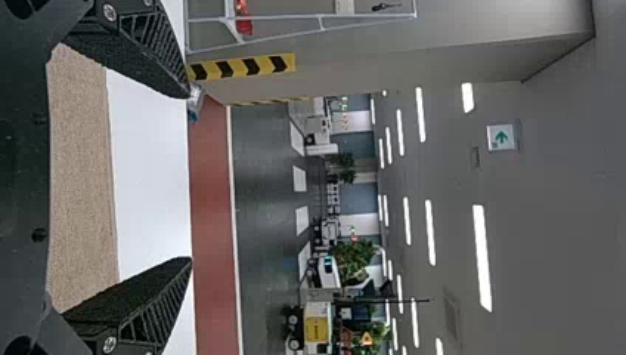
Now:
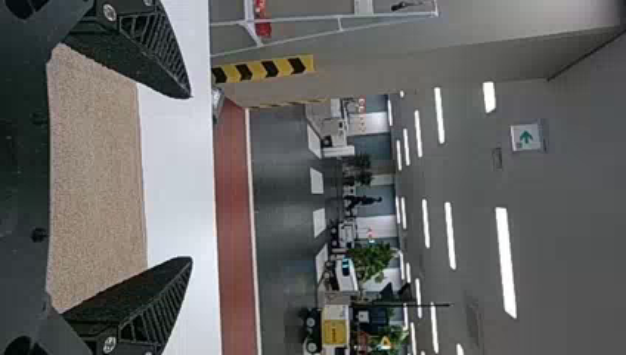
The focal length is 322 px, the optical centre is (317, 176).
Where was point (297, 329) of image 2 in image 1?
[279, 326]
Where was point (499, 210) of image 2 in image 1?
[476, 208]
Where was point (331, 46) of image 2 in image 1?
[313, 45]
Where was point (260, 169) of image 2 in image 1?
[242, 168]
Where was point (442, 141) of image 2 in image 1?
[423, 140]
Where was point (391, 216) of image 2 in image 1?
[374, 214]
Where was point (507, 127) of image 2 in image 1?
[483, 127]
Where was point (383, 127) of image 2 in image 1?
[365, 126]
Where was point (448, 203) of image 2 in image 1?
[428, 201]
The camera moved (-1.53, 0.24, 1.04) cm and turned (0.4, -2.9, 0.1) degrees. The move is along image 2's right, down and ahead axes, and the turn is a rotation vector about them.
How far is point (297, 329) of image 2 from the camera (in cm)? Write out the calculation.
Match in image 1: (279, 326)
Lens distortion: small
With the camera's turn undone = (279, 326) rotated by (-0.4, 2.9, -0.1) degrees = (296, 328)
Parallax in x = 296 - 297 = -1 px, too small to triangulate
Depth ~ 474.7 cm
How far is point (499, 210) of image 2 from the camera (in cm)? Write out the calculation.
Match in image 1: (476, 208)
Lens distortion: small
With the camera's turn undone = (476, 208) rotated by (-0.4, 2.9, -0.1) degrees = (497, 211)
Parallax in x = 497 - 499 = -2 px, too small to triangulate
Depth ~ 380.5 cm
